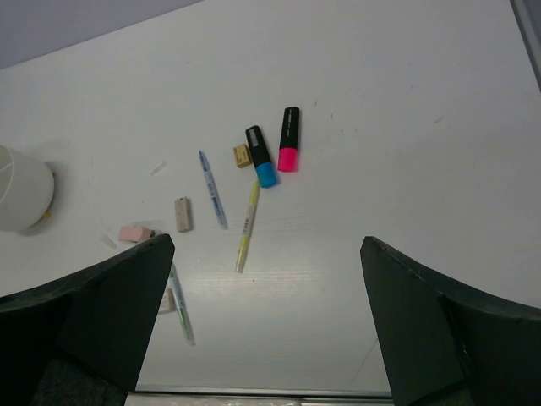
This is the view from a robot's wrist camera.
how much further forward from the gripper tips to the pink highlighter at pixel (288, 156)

Approximately 0.280 meters.

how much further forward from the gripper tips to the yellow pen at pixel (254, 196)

Approximately 0.243 meters.

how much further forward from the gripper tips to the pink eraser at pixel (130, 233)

Approximately 0.208 meters.

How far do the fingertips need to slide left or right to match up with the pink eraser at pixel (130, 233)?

Left by 0.223 meters.

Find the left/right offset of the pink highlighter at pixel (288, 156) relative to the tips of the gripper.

Right by 0.019 meters.

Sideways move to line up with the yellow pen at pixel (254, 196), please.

Left by 0.030 meters.

